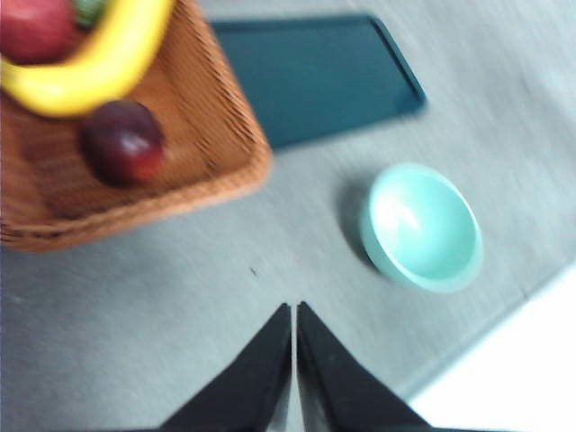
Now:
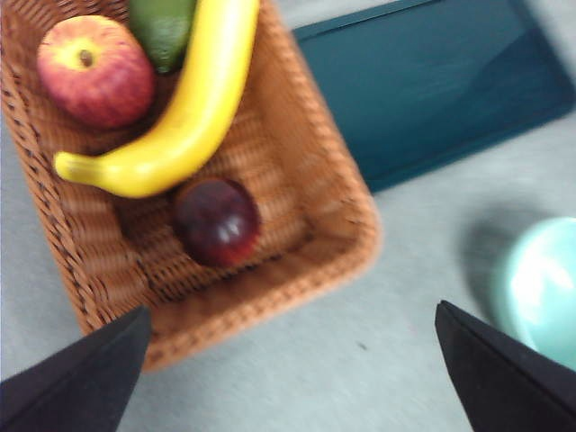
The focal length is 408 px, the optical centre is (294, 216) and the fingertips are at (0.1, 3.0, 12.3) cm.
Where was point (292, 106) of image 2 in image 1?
[199, 62]
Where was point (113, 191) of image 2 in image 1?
[29, 103]
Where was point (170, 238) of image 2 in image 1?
[74, 166]
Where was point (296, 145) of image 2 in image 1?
[201, 97]
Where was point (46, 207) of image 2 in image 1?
out of view
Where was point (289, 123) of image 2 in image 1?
[196, 80]
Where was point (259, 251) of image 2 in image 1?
[162, 183]
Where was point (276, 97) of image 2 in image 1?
[186, 59]
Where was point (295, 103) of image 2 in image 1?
[202, 58]
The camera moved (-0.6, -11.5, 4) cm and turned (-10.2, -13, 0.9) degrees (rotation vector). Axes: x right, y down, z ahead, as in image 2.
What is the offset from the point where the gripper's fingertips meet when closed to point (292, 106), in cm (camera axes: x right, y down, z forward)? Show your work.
In image 1: (199, 62)
Lens distortion: small
With the camera's turn undone = (199, 62) rotated by (10.2, 13, -0.9) degrees = (286, -21)
Parallax in y = -21 − 106 = -127 px
Pixels from centre = -21 − 216 = -237 px
Depth = (focal length × move down − pixels from centre × move ahead) ÷ parallax = (408 × (-11.5) − (-237) × 4) ÷ (-127) = (-4692 − (-948)) ÷ (-127) = -3744 ÷ (-127) = 29.5 cm
Right of the camera = (x − centre x) × depth ÷ focal length = (292 − 294) × 29.5 ÷ 408 = -0.1 cm
Down from the camera = (y − centre y) × depth ÷ focal length = (106 − 216) × 29.5 ÷ 408 = -8.0 cm
Offset = (right, down, depth) − fingertips = (-0.1, -8.0, 29.5) − (0.1, 3.0, 12.3) = (-0.2, -11.0, 17.2) cm
Is that point where the fingertips would close? no
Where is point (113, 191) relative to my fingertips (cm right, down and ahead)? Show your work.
In image 1: (29, 103)
Lens distortion: small
With the camera's turn undone = (29, 103) rotated by (10.2, 13, -0.9) degrees = (132, 41)
Parallax in y = 41 − 191 = -150 px
Pixels from centre = 41 − 216 = -175 px
Depth = (focal length × move down − pixels from centre × move ahead) ÷ parallax = (408 × (-11.5) − (-175) × 4) ÷ (-150) = (-4692 − (-700)) ÷ (-150) = -3992 ÷ (-150) = 26.6 cm
Right of the camera = (x − centre x) × depth ÷ focal length = (113 − 294) × 26.6 ÷ 408 = -11.8 cm
Down from the camera = (y − centre y) × depth ÷ focal length = (191 − 216) × 26.6 ÷ 408 = -1.6 cm
Offset = (right, down, depth) − fingertips = (-11.8, -1.6, 26.6) − (0.1, 3.0, 12.3) = (-11.9, -4.6, 14.3) cm
Is that point where the fingertips would close? no
